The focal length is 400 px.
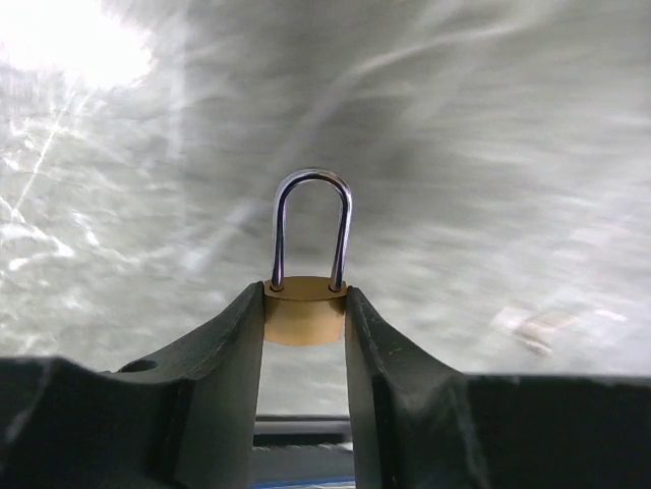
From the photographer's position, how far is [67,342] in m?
0.18

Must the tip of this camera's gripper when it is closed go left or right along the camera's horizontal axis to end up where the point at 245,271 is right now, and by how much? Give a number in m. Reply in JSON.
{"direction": "left", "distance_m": 0.029}

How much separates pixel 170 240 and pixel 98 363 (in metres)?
0.09

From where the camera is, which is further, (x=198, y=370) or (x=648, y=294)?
(x=648, y=294)

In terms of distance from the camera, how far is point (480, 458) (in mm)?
34

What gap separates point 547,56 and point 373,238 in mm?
95

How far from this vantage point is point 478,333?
0.25 meters

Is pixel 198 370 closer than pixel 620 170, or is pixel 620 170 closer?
pixel 198 370

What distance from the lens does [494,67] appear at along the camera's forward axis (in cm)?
14.0

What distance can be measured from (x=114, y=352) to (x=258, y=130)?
5.31 inches

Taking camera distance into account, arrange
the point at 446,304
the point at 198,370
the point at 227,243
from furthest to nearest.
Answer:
the point at 446,304 → the point at 227,243 → the point at 198,370

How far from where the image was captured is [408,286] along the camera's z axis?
20.7 cm

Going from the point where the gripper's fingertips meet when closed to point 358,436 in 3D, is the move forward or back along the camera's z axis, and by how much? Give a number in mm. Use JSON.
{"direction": "back", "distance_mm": 49}

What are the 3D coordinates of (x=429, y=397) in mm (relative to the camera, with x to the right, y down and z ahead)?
(11, 16, 43)

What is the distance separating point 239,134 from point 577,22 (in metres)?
0.12

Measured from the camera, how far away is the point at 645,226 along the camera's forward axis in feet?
0.71

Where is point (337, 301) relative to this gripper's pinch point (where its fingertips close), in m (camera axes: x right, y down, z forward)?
(0.011, 0.002, -0.004)

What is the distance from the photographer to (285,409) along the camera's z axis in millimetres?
263

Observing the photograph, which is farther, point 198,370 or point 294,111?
point 294,111

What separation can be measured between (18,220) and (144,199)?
0.144ft

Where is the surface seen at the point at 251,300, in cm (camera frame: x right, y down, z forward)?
(-2.2, 1.6, 12.3)

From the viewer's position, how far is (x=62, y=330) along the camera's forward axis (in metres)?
0.18

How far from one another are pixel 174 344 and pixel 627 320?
1.043 ft

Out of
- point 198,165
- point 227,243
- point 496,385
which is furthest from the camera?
point 227,243

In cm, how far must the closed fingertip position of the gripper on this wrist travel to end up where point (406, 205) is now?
5.9

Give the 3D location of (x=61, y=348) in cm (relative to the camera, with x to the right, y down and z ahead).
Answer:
(-12.3, 4.8, 18.5)

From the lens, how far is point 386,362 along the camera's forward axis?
8.0 centimetres
